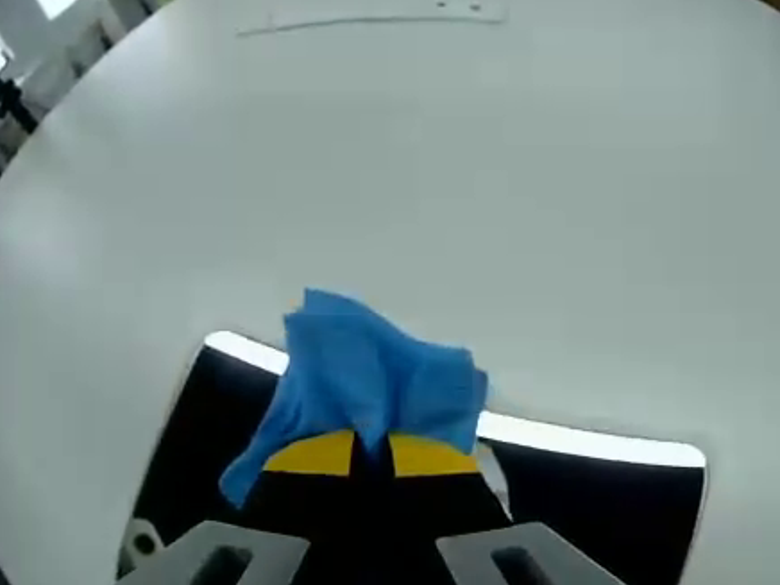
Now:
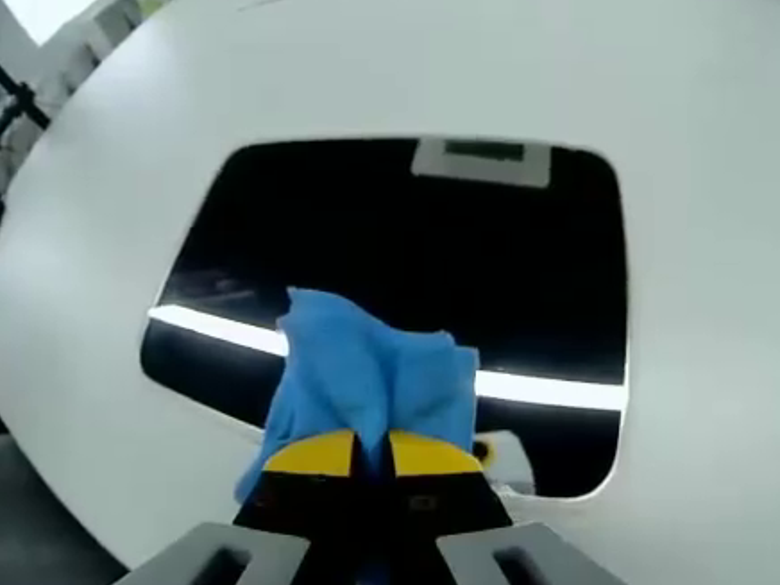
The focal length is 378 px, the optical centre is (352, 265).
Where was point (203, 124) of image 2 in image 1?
[168, 242]
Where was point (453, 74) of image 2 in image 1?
[532, 253]
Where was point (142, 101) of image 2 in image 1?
[109, 156]
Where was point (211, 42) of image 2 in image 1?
[199, 81]
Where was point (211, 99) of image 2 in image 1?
[183, 195]
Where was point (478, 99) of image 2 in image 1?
[563, 318]
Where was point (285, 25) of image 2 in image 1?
[291, 80]
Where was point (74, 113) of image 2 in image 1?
[48, 136]
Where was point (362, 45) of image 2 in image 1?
[397, 152]
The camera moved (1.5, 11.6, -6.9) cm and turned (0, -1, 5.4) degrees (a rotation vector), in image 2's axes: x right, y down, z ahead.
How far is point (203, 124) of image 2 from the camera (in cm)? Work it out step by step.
Match in image 1: (168, 242)
Lens distortion: too large to triangulate
Estimated depth ~ 28.7 cm
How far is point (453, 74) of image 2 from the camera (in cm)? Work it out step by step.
Match in image 1: (532, 253)
Lens distortion: too large to triangulate
Estimated depth ~ 22.6 cm
